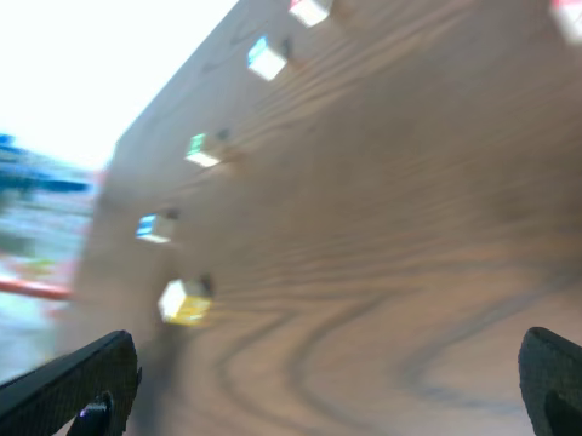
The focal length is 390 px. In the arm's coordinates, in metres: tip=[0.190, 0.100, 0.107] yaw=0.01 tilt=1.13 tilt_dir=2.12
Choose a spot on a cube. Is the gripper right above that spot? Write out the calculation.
Cube: pixel (266, 59)
Where the gripper would land: (525, 383)
Error right in the image ≈ -0.194 m
Error up in the image ≈ 0.330 m
Image right, in the arm's axes = (cos(yaw), sin(yaw)) = (cos(0.01), sin(0.01)) = (1.000, 0.010)
Image up, in the arm's axes = (-sin(yaw), cos(yaw)) = (-0.010, 1.000)
Move = error right × image right + error up × image up = -0.194 × (1.000, 0.010) + 0.330 × (-0.010, 1.000) = (-0.197, 0.328) m
Goal = tip + move = (0.190, 0.100) + (-0.197, 0.328) = (-0.007, 0.428) m
Length of the move = √((-0.197)² + 0.328²) = 0.383 m
Lined up (within 0.02 m)? 0.383 ≥ 0.02, so no
